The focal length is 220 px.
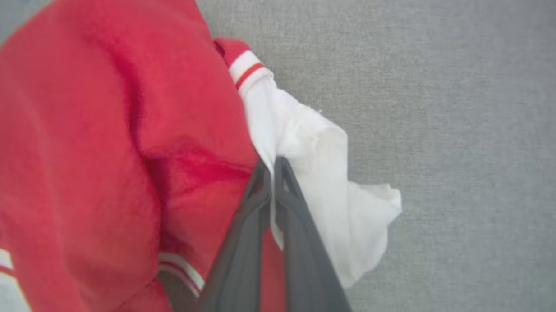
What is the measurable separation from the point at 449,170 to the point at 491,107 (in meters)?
0.060

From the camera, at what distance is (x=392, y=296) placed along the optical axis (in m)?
0.137

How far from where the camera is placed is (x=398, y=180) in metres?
0.143

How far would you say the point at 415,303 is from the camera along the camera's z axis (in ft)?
0.450

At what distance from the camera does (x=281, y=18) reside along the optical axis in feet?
0.514

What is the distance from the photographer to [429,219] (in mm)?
141

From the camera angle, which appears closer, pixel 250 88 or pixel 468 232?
pixel 250 88

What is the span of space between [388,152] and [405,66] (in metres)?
0.065

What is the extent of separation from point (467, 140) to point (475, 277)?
0.299 feet

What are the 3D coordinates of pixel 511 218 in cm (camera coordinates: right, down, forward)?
(16.0, 4.3, 14.2)

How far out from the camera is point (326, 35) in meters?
0.155

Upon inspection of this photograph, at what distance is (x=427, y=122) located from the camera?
0.147 m

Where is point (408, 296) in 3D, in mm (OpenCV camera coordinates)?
(83, 89, 137)

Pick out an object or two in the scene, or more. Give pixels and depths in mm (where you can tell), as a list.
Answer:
- counter (467, 128): 147 mm
- white sleeve (310, 173)
- garment (106, 151)

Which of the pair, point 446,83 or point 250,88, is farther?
point 446,83

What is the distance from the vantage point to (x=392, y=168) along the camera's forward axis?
143 millimetres

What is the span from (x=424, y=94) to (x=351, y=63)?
0.056 m
